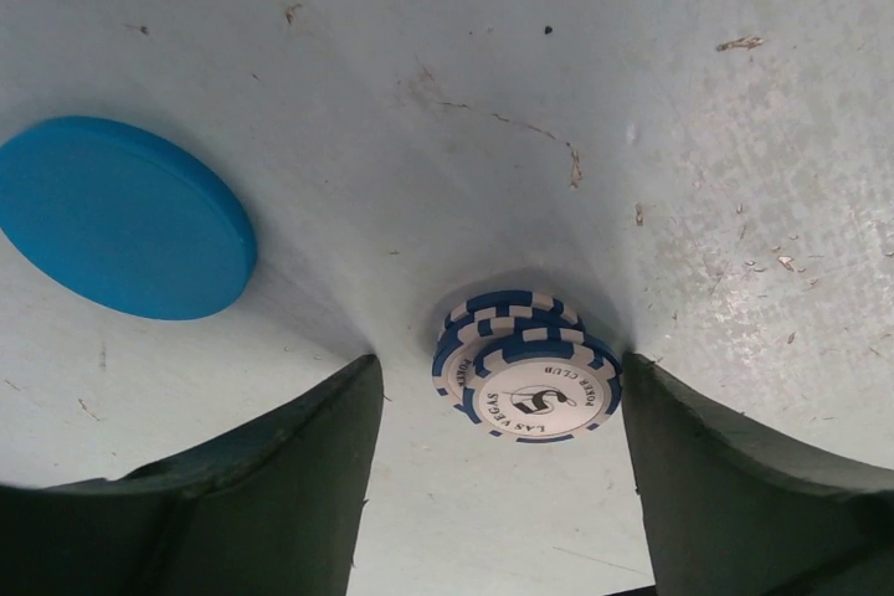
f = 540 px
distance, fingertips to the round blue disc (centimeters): 9.5
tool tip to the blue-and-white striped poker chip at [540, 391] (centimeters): 2.1
